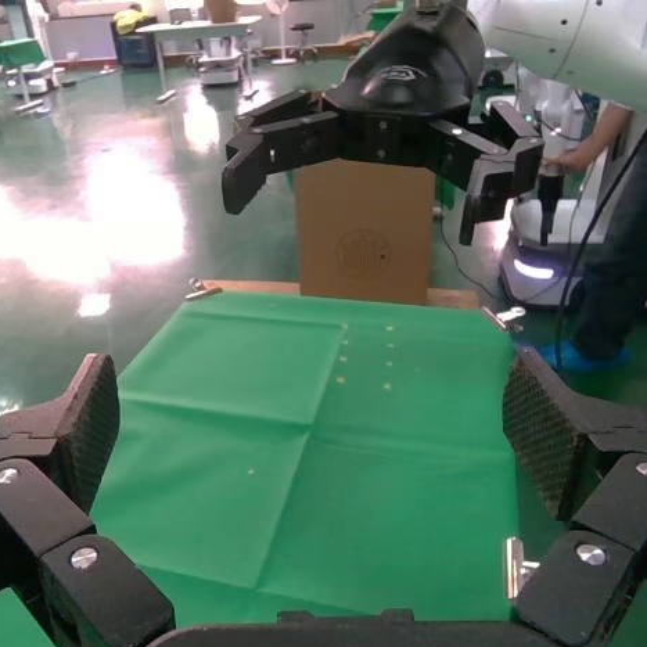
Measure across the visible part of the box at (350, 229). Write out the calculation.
Actual size ≈ 42.1 cm
Edges: (298, 225), (431, 236)
Size in the image = √((431 - 298)² + (236 - 225)²) = 133 px
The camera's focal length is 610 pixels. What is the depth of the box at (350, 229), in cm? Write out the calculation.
Depth = focal length × actual size / size in the image = 610 × 42.1 / 133 = 193.1 cm
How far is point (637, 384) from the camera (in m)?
1.886
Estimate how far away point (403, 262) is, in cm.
195.7
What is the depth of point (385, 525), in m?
0.697
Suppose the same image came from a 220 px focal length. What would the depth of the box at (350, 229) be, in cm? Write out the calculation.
Depth = focal length × actual size / size in the image = 220 × 42.1 / 133 = 69.6 cm
